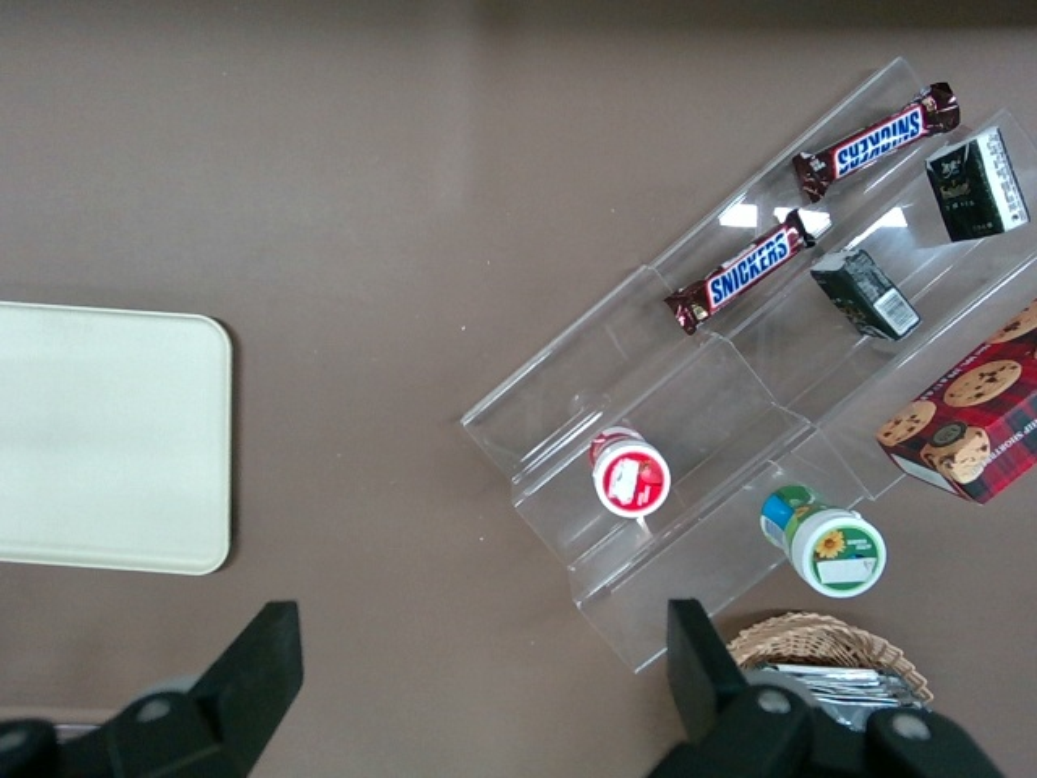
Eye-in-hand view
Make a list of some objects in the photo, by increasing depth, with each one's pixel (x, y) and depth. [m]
- white tub with green lid: [836, 551], 0.377 m
- white tub with red label: [632, 480], 0.410 m
- chocolate bar: [853, 281], 0.481 m
- chocolate bar: [697, 302], 0.523 m
- woven wicker basket: [815, 639], 0.593 m
- clear plastic organizer: [778, 389], 0.597 m

